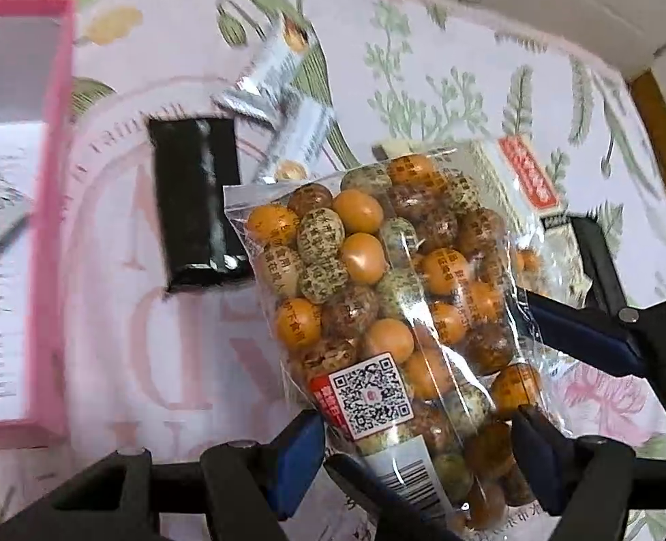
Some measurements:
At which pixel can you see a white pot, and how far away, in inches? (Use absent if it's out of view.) absent
